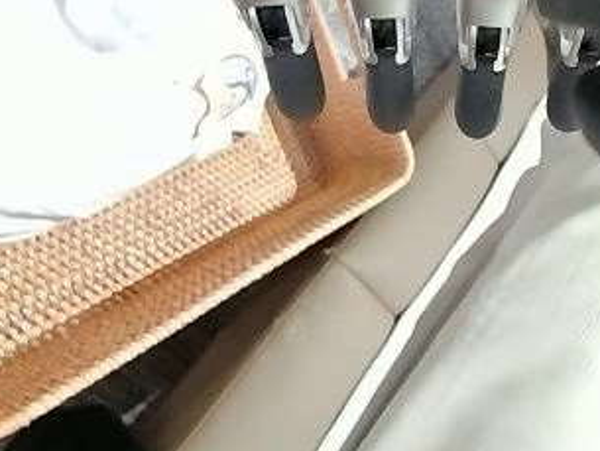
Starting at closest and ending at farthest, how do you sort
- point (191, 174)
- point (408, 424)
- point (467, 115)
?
point (467, 115), point (408, 424), point (191, 174)

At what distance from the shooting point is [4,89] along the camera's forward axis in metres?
0.394

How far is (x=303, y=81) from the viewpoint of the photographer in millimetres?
168

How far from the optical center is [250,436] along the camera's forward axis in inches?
17.77

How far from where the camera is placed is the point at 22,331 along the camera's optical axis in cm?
45.1

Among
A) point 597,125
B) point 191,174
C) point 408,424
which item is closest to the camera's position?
point 597,125

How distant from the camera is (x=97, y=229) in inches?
19.13

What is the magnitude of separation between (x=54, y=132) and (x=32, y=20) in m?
0.075

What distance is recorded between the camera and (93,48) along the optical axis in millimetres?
423

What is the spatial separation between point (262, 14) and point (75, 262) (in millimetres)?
365

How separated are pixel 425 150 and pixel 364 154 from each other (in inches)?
2.65

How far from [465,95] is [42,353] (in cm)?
36.1

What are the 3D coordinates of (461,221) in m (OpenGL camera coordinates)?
(0.157, 0.004, -0.580)

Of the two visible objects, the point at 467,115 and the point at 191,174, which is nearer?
the point at 467,115

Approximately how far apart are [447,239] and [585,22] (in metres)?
0.522

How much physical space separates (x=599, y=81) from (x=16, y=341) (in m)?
0.452

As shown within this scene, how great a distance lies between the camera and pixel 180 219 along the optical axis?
1.697ft

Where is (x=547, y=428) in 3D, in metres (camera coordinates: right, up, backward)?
(0.180, -0.148, -0.418)

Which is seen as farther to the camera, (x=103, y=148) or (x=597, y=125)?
(x=103, y=148)

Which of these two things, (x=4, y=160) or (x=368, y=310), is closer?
(x=4, y=160)

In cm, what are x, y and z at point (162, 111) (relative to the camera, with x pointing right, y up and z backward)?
(-8.4, 7.3, -42.9)

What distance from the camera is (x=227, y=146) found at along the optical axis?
549mm

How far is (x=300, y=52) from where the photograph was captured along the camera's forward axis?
159mm
